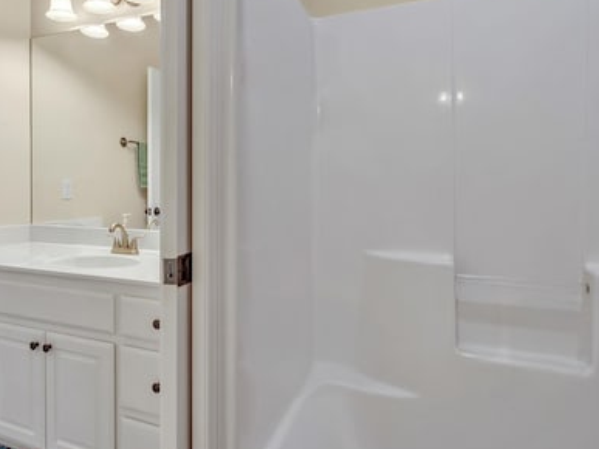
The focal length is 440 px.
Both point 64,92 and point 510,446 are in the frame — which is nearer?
point 510,446

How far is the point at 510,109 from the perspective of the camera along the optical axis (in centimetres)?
157

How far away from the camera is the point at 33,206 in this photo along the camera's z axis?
87.8 inches

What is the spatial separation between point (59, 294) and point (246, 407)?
896 millimetres

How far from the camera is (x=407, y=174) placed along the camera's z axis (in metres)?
1.66

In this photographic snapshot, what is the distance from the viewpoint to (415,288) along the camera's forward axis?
5.41 ft

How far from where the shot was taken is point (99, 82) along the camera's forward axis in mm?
2066

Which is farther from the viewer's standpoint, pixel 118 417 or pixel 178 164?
pixel 118 417

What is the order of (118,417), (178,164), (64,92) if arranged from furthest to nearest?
1. (64,92)
2. (118,417)
3. (178,164)

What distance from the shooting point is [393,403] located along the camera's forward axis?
5.34 feet

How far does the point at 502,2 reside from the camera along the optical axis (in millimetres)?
1540

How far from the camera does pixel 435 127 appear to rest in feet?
5.33

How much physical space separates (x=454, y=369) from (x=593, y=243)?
60 centimetres

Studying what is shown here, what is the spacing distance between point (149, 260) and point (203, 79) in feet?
3.94

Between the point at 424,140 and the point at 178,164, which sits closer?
the point at 178,164

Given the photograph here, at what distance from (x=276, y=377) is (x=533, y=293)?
926 mm

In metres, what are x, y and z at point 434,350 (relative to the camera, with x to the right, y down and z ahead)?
(0.45, 0.43, 1.63)

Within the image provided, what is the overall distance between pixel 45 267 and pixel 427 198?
58.3 inches

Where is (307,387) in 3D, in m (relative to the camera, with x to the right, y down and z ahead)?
(0.01, 0.54, 1.54)

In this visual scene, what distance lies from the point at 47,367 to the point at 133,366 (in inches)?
15.9

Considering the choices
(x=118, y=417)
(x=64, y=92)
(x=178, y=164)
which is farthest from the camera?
(x=64, y=92)

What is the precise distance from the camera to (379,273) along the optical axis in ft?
5.55

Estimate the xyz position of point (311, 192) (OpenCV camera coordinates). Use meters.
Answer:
(0.04, -0.13, 1.69)
